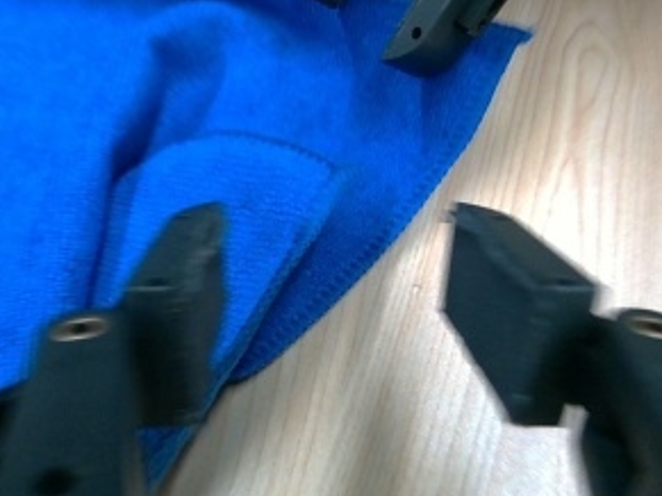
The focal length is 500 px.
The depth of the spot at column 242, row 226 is 135 millimeters.
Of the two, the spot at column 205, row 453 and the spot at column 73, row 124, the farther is the spot at column 73, row 124.
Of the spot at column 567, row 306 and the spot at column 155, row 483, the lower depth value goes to the spot at column 567, row 306.
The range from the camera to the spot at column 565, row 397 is 81 millimeters.
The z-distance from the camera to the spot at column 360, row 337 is 144 millimeters.
